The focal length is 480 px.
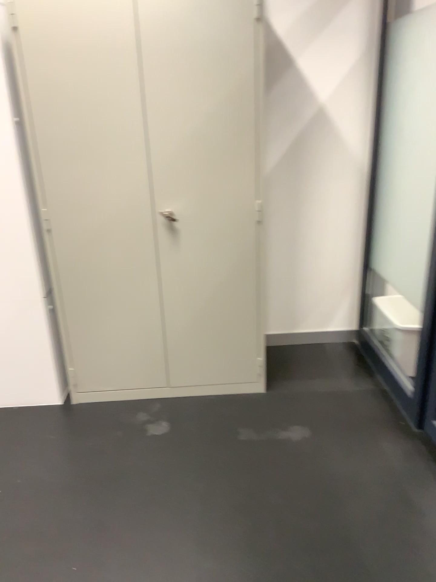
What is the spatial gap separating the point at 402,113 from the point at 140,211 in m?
1.47

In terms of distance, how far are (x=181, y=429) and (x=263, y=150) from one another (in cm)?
149

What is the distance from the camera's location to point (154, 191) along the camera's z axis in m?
2.12

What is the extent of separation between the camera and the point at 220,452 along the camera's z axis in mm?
2062

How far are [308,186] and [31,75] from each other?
1489 mm

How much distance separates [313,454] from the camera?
2.03 metres

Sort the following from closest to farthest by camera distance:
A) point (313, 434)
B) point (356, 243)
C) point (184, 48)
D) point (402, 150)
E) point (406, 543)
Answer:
1. point (406, 543)
2. point (184, 48)
3. point (313, 434)
4. point (402, 150)
5. point (356, 243)

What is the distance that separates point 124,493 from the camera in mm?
1857

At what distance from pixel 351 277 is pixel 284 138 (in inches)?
36.0

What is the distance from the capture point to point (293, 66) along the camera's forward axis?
2445 millimetres

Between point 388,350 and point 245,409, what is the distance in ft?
2.68

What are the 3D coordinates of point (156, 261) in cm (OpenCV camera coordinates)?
(-28, -11, 223)

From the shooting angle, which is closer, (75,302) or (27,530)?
(27,530)

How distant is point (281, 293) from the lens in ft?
9.50

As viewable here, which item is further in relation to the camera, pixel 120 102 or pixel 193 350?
pixel 193 350

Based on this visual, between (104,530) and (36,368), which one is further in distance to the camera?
(36,368)

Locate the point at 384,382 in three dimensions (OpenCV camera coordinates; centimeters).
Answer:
(86, 50, 246)

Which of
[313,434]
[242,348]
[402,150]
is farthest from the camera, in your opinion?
[402,150]

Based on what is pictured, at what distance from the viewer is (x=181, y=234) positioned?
219cm

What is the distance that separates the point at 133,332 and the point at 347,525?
1.25m

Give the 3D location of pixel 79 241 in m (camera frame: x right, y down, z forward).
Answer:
(-0.62, -0.20, 2.18)

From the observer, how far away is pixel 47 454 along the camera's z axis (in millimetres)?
2074

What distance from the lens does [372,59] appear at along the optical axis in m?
2.45
